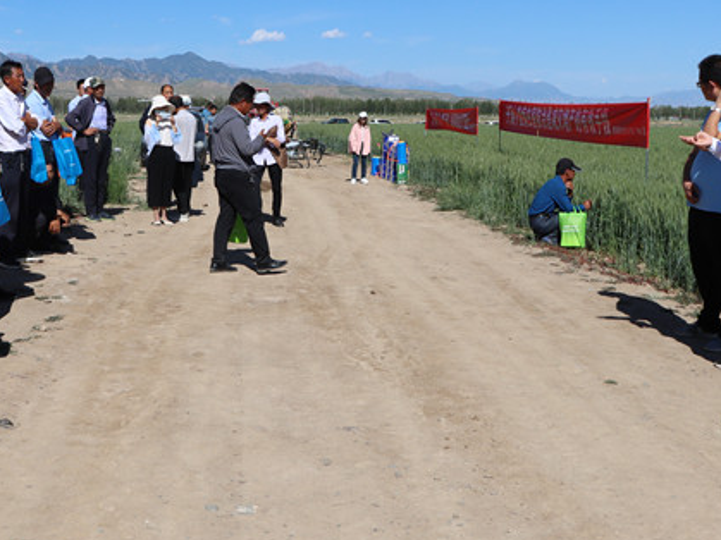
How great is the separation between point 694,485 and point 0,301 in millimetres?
5713

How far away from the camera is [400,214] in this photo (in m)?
14.7

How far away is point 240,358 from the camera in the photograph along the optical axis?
6166mm

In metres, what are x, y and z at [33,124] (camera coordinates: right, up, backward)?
(-3.46, 1.54, -9.09)

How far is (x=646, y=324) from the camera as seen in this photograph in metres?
7.55

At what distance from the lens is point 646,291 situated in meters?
8.83

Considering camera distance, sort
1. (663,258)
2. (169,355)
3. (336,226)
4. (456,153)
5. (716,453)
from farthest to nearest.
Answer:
(456,153) → (336,226) → (663,258) → (169,355) → (716,453)

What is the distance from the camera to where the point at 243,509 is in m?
3.91

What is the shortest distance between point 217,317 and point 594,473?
3.73m

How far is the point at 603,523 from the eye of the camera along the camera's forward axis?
3931mm

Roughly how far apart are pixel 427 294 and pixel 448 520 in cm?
450

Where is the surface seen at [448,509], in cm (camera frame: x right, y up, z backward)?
(38, -105, -401)

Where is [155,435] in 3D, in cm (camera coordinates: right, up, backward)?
(-110, -89, -471)

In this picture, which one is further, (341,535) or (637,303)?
(637,303)

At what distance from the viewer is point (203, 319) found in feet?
23.8

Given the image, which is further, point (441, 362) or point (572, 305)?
point (572, 305)

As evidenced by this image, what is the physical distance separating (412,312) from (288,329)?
1.19 metres

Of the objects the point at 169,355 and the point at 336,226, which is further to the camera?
the point at 336,226

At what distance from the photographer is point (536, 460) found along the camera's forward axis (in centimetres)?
459

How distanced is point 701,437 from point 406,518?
200cm

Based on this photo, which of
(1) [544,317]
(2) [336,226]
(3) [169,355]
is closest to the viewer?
(3) [169,355]

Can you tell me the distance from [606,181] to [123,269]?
697cm

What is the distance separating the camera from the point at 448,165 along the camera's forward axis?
60.6 ft
